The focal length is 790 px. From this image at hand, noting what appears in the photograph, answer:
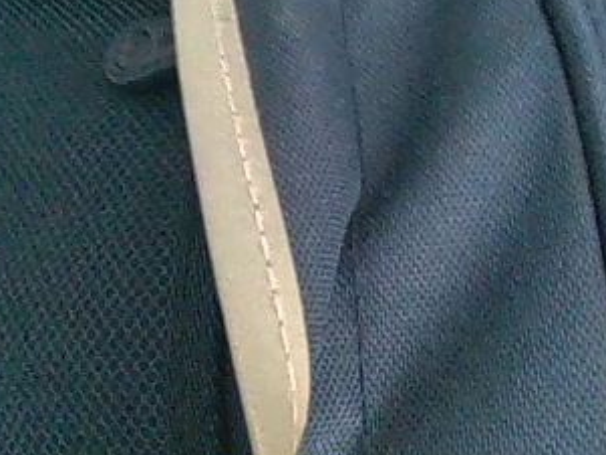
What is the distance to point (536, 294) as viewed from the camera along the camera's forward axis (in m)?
0.124

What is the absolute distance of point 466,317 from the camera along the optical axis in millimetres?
117

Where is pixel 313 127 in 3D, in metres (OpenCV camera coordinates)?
(0.001, -0.014, 0.110)

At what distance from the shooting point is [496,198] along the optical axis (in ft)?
0.407

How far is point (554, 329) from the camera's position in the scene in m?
0.123

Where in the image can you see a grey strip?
[234,133]

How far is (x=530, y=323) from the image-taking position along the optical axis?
0.122 m

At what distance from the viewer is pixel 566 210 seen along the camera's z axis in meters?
0.129

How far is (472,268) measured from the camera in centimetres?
12.0

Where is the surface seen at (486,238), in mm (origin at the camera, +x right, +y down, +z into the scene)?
(28, 2, 122)

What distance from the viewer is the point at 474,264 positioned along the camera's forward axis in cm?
12.0
